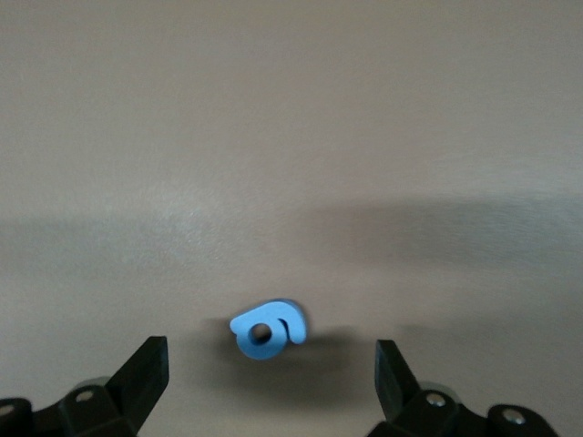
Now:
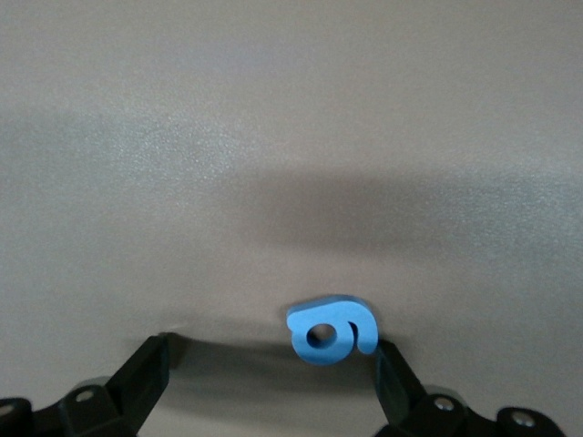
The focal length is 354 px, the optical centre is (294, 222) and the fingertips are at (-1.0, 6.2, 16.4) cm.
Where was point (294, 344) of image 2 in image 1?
[238, 343]
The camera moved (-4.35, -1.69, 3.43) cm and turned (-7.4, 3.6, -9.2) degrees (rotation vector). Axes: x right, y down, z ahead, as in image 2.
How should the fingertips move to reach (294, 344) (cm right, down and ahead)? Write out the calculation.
Same point in image 1: (238, 343)
Lens distortion: small
Without the rotation = (238, 343) rotated by (7.4, -3.6, 9.2) degrees = (203, 283)
Shift in x = 203 - 294 = -91 px
Pixels from centre = 203 - 294 = -91 px
Depth = (focal length * move right - pixels from centre * move ahead) / shift = (354 * (-4.35) - (-91) * 3.43) / (-91) = (-1539.9 - (-312.13)) / (-91) = -1227.77 / (-91) = 13.5 cm
Right of the camera = (x - centre x) * depth / focal length = (294 - 294) * 13.5 / 354 = 0.0 cm
Down from the camera = (y - centre y) * depth / focal length = (344 - 222) * 13.5 / 354 = 4.7 cm
Offset = (right, down, depth) - fingertips = (0.0, 4.7, 13.5) - (-1.0, 6.2, 16.4) = (1.0, -1.5, -2.9) cm
If I closed now, would that point be between the fingertips? maybe
